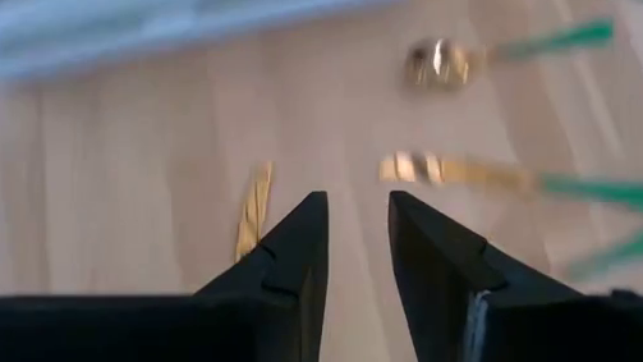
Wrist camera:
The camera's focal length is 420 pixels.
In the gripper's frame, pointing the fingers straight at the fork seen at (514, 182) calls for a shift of 14 centimetres to the right and 9 centimetres down.
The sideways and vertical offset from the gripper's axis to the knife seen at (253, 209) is 6 centimetres to the left and 10 centimetres down.
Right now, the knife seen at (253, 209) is 22 centimetres from the gripper tips.
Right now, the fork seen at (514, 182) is 27 centimetres from the gripper tips.
